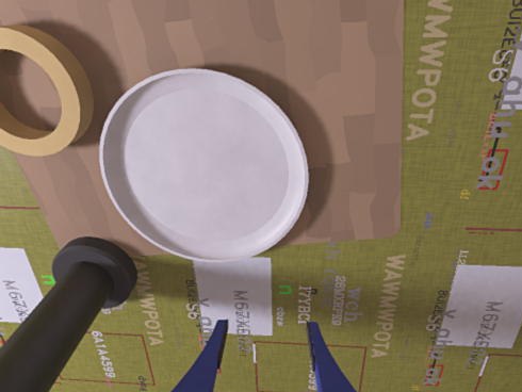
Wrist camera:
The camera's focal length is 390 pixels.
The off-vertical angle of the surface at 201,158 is 90 deg.
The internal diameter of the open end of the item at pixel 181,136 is 18.9 cm.
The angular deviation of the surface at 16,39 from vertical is 90 deg.
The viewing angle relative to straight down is 29 deg.
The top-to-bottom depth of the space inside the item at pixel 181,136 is 1.2 cm.
